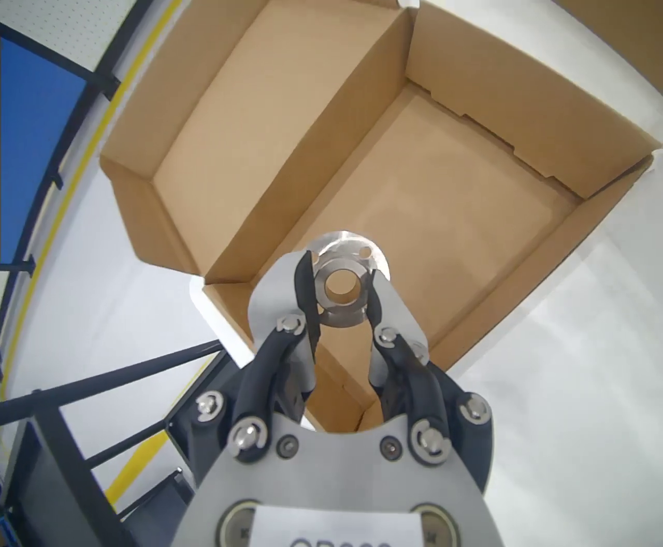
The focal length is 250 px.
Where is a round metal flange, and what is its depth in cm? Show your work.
Location: (337, 251)
Edge pixels: (342, 231), (360, 323)
Apparent size = √((360 - 342)² + (323 - 231)²) = 94 px
True size ≈ 5.2 cm
Depth = focal length · true size / apparent size = 250 · 5.2 / 94 = 13.8 cm
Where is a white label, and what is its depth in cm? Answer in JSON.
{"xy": [277, 527], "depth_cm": 4.7}
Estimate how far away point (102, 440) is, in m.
1.282
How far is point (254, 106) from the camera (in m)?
0.244
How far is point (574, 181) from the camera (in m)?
0.188
